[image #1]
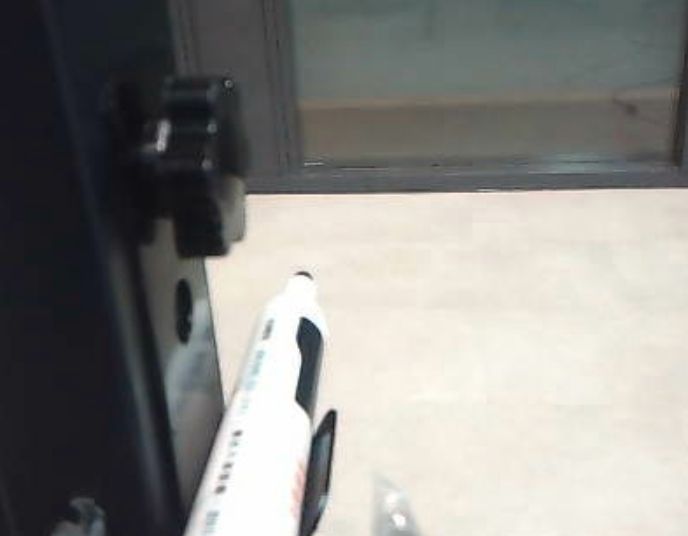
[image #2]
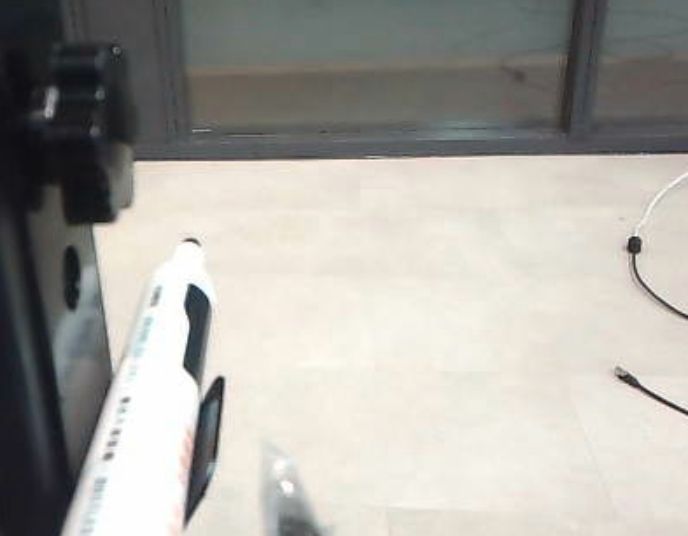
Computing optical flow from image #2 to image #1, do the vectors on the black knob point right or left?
right

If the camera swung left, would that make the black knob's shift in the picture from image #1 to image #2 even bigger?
no

